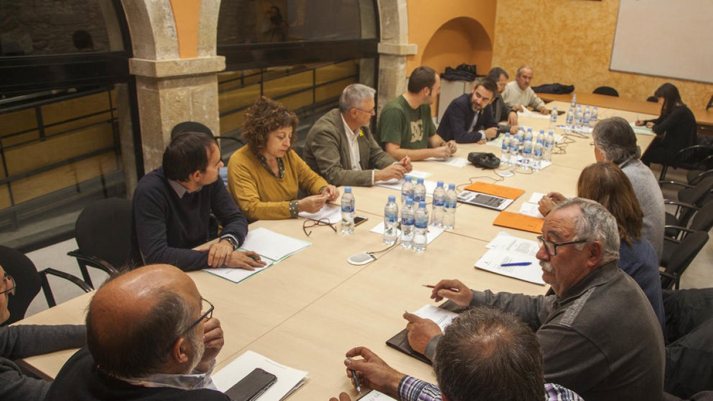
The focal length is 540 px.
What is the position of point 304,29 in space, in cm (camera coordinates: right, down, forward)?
(-61, -202, 639)

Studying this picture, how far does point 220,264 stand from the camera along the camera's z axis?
2.65 metres

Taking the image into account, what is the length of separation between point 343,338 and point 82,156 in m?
4.09

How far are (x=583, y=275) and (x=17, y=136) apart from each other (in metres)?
4.66

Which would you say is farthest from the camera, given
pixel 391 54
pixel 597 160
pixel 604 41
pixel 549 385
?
pixel 604 41

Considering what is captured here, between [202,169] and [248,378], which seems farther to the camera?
[202,169]

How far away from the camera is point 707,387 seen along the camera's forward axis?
2096 millimetres

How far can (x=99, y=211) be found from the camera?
3.10 metres

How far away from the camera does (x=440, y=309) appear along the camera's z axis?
7.63 feet

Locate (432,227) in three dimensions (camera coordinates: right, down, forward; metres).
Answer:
(0.46, 0.16, 3.24)

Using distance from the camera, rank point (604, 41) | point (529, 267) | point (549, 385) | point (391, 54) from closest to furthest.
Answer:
point (549, 385)
point (529, 267)
point (391, 54)
point (604, 41)

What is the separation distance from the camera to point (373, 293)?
8.05ft

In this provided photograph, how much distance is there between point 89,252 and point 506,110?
488 cm

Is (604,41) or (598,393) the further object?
(604,41)

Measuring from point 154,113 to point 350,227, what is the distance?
227 cm

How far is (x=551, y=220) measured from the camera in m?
2.10

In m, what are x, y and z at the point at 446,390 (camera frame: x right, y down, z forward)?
(0.21, 0.45, 1.29)

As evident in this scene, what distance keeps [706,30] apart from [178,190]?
8.85 meters

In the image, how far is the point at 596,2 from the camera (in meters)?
9.07

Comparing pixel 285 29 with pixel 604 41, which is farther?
pixel 604 41

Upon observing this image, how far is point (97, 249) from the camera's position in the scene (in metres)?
3.06

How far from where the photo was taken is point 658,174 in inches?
285

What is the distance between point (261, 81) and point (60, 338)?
16.1 ft
